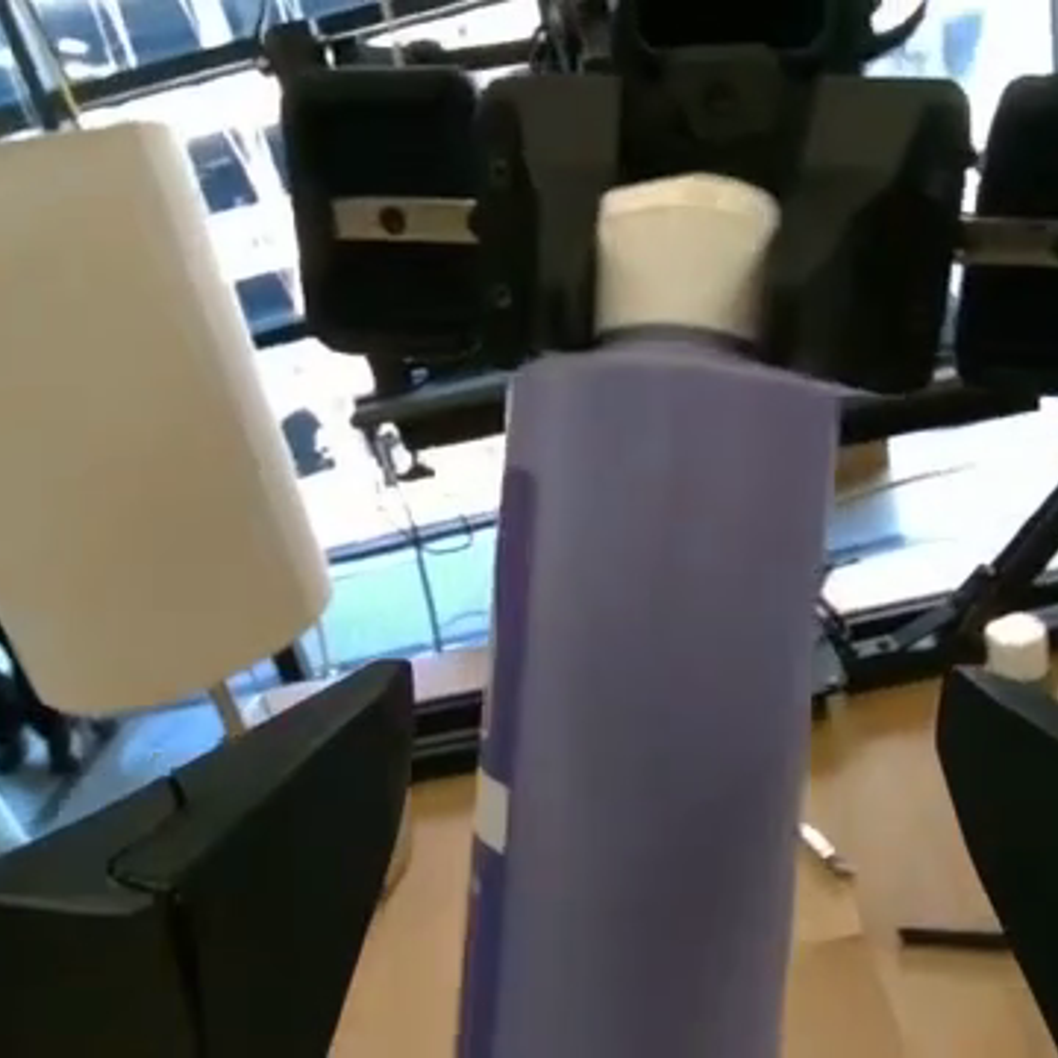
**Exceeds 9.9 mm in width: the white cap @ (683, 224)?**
yep

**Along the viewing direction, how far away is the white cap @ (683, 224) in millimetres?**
about 140 mm

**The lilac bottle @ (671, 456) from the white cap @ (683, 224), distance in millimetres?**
about 38 mm

